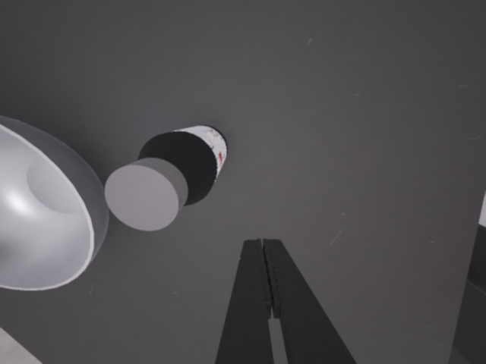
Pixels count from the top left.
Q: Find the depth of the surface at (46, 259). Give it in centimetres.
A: 20.4 centimetres, roughly.
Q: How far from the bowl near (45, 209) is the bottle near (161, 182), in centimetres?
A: I get 25.9 centimetres.
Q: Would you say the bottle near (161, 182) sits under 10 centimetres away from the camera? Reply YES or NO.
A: YES.
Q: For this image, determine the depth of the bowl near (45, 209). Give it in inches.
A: 8.5 inches from the camera.
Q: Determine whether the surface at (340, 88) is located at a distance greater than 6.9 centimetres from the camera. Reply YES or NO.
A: YES.
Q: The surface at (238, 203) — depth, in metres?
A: Approximately 0.217 metres.
